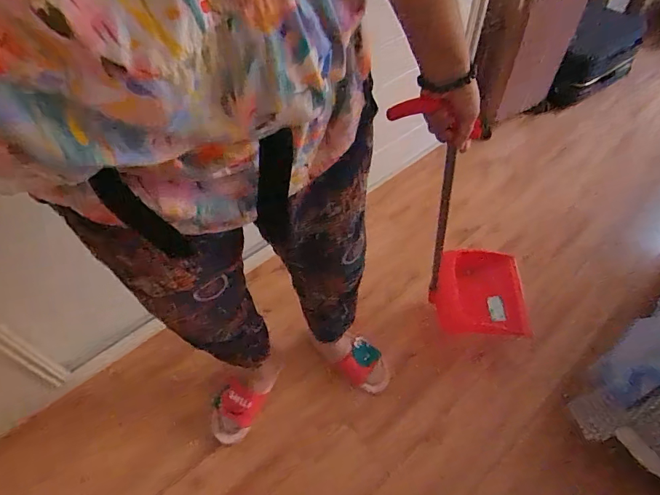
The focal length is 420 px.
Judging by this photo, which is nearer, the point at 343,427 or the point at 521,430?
the point at 521,430

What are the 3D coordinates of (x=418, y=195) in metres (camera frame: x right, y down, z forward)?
(0.322, -0.188, 1.505)

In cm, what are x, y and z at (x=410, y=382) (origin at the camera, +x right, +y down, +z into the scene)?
(23.0, 38.2, 118.2)

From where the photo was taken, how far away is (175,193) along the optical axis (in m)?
0.451

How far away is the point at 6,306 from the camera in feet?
2.925

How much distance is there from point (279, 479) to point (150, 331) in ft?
1.702

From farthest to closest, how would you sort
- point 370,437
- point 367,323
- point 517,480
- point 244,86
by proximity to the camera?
point 367,323, point 370,437, point 517,480, point 244,86

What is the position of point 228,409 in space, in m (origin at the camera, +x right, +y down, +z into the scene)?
(-0.248, 0.398, 1.070)

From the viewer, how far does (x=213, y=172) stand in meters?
0.430

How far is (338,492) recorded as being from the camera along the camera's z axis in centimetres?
110.0

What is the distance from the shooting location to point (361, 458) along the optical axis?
112.2cm

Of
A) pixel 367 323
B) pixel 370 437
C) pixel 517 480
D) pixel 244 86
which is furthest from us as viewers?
pixel 367 323

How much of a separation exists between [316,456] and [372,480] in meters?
0.161

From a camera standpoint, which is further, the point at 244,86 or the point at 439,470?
the point at 439,470

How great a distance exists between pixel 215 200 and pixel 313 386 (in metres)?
0.859

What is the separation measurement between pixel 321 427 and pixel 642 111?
77.45 inches

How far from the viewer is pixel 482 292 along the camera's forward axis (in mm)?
1192

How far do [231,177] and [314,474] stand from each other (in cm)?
95.3

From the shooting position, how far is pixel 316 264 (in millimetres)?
782

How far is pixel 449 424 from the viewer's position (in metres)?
1.108

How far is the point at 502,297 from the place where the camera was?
1174 millimetres

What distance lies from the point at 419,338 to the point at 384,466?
0.351m
